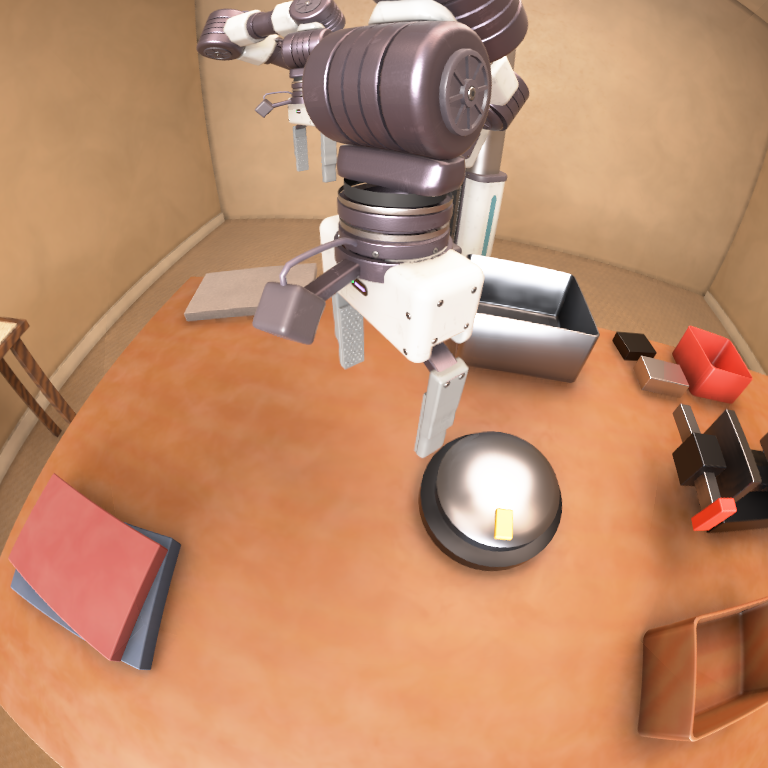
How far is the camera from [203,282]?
58.3 cm

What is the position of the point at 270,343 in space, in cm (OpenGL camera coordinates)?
(-16.5, 5.9, -49.7)

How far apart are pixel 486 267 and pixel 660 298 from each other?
104.64 inches

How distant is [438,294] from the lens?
164 mm

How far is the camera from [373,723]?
0.651 feet

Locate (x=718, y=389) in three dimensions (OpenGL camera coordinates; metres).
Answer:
(0.571, -0.009, -0.418)

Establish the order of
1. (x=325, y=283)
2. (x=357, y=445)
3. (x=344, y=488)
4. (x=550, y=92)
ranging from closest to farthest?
(x=325, y=283)
(x=344, y=488)
(x=357, y=445)
(x=550, y=92)

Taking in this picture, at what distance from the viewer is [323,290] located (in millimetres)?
167

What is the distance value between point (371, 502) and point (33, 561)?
393 mm

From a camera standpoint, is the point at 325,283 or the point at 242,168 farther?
the point at 242,168

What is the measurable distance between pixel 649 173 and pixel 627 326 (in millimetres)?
1273

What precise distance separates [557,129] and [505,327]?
2.415 meters

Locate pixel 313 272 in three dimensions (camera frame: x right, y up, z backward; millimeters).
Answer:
(-124, 196, -597)

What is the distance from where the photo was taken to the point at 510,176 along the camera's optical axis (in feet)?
7.074

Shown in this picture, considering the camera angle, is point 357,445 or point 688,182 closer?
point 357,445

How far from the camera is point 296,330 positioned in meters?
0.155

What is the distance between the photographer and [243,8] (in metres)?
1.370

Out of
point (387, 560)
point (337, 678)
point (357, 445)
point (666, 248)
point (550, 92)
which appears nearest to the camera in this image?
point (337, 678)

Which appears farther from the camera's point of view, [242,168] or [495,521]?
[242,168]

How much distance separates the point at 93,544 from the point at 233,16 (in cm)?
85.0

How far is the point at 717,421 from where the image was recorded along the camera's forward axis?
0.962 ft

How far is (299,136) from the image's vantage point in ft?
1.756

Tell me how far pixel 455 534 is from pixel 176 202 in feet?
9.389
